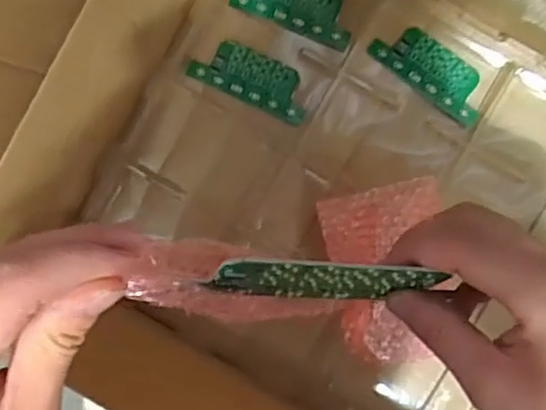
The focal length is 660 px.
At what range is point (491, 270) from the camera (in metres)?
0.246

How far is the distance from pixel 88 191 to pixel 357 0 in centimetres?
36.0

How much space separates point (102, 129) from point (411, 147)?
0.329m

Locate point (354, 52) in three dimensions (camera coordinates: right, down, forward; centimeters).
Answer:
(8.9, -16.4, 71.0)

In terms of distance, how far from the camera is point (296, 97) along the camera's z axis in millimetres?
717

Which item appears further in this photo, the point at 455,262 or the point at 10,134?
the point at 10,134

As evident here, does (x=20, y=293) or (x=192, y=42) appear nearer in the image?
(x=20, y=293)

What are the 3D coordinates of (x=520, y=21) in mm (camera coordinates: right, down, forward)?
(246, -183, 645)

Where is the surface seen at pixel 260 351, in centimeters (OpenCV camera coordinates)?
(-1.3, 15.7, 70.9)

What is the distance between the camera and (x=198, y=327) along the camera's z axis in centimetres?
68.8

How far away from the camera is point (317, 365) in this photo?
720 mm

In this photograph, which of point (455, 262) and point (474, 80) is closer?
point (455, 262)

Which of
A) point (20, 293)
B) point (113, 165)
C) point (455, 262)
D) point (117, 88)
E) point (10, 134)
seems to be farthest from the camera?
point (113, 165)

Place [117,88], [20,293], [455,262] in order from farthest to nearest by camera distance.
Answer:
[117,88], [455,262], [20,293]

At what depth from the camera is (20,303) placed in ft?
0.671

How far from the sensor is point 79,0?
1.626 feet

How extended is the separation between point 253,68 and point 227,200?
0.158 meters

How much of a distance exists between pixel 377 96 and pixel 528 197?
0.202 meters

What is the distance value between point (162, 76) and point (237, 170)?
0.441 feet

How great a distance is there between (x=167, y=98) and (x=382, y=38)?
0.243 meters

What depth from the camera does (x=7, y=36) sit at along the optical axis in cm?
39.6

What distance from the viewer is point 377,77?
0.706 m

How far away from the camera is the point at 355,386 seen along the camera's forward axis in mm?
720
